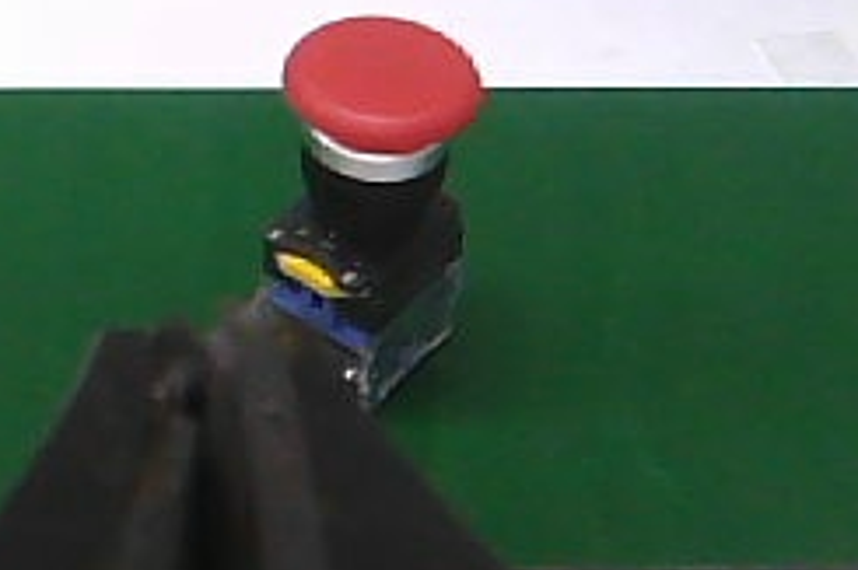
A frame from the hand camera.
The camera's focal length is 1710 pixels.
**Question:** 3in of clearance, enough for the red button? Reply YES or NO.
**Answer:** YES

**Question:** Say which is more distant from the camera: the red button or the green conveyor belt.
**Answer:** The green conveyor belt

